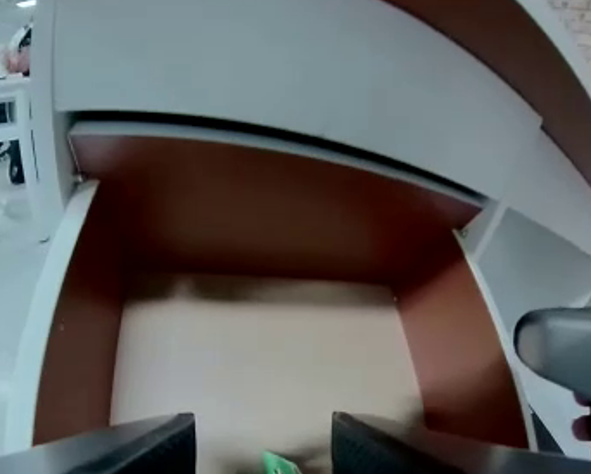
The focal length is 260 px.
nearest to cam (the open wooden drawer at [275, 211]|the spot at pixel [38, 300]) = The spot at pixel [38, 300].
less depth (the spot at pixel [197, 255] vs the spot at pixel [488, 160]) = The spot at pixel [488, 160].
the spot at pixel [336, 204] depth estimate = 197 mm.
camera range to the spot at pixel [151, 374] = 173 mm.
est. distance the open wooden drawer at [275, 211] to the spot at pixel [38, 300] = 159 mm.
